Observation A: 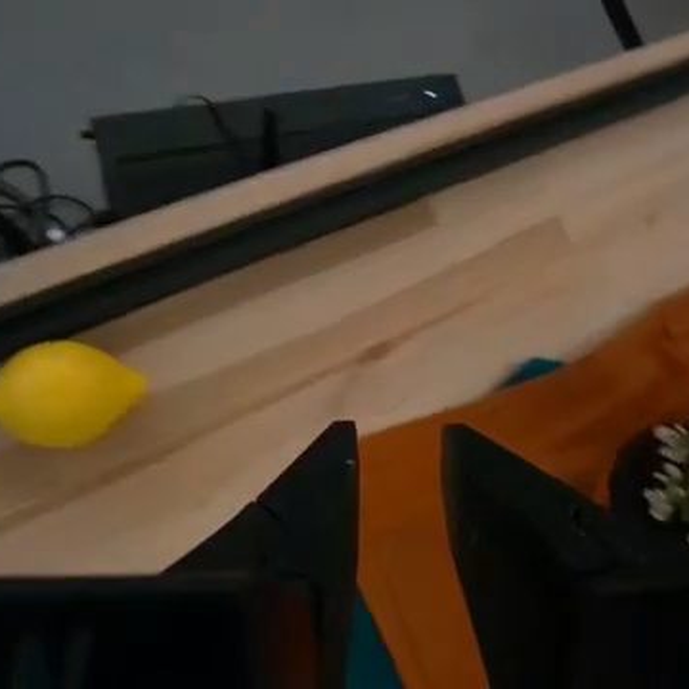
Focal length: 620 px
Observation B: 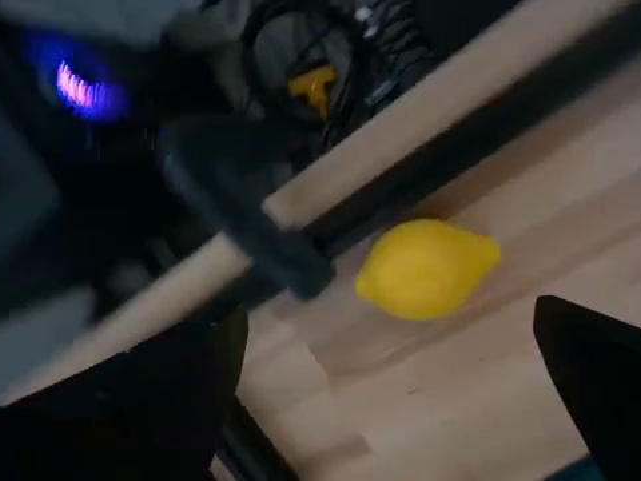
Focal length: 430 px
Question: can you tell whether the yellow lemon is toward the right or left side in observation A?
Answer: Left.

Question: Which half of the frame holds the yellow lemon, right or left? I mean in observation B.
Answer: Right.

